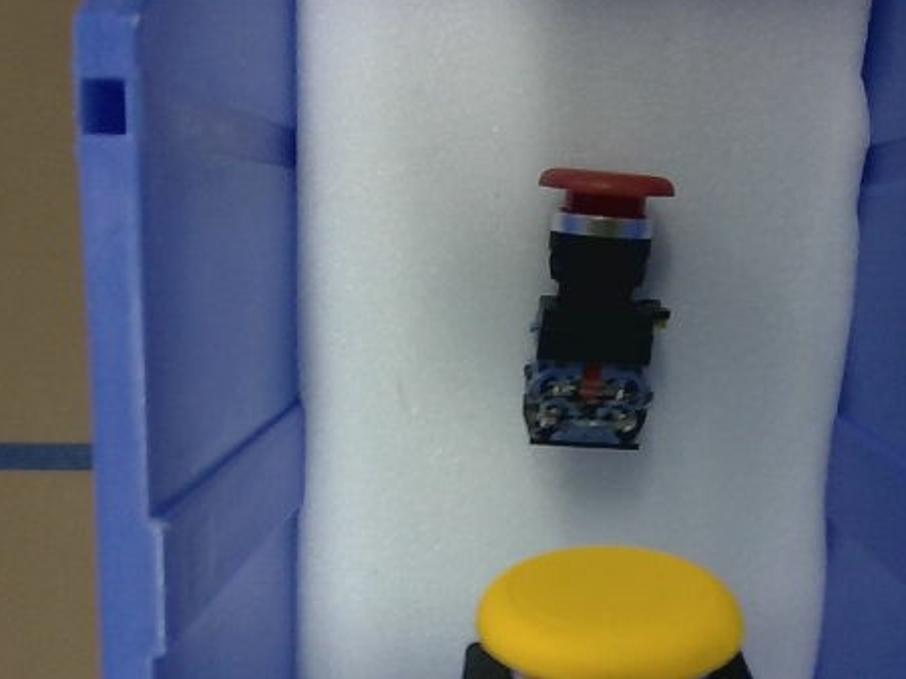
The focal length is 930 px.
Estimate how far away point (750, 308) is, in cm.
29.1
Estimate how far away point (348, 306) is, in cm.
28.9
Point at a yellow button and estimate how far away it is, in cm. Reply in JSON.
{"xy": [603, 625], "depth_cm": 13.6}
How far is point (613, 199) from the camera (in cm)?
25.4
